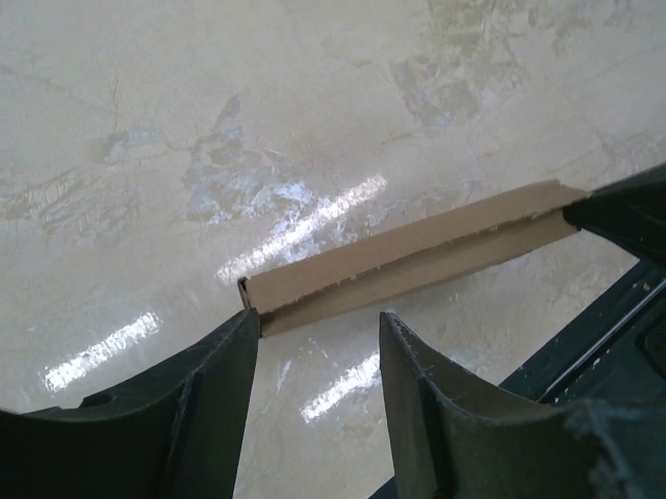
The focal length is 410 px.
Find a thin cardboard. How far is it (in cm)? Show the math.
Position in the image: (444, 246)
Edges: (408, 225), (427, 285)
Span in pixels = sqrt((427 - 408)**2 + (285 - 225)**2) = 63 px
Physical span ~ 3.4 cm
Depth = focal length * physical span / span in pixels = 410 * 3.4 / 63 = 22.1 cm
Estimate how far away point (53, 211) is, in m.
0.306
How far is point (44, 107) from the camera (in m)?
0.318
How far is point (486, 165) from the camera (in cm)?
38.9
